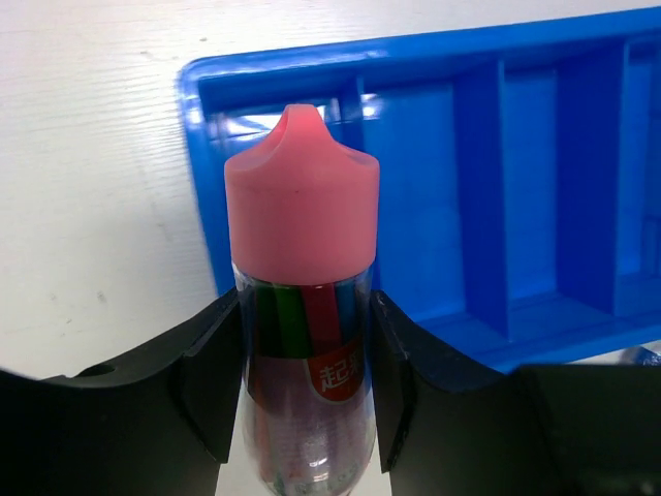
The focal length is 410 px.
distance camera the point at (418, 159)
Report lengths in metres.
Looks like 0.289 m.
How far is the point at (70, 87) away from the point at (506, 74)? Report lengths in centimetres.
28.9 cm or so.
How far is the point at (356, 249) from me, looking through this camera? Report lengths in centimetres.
Somewhere near 10.5 cm.
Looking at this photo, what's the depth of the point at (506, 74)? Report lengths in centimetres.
It's roughly 28.5 cm from the lens.
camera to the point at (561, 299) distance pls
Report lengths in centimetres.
It's 32.0 cm away.
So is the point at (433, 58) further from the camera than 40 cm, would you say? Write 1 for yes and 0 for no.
0
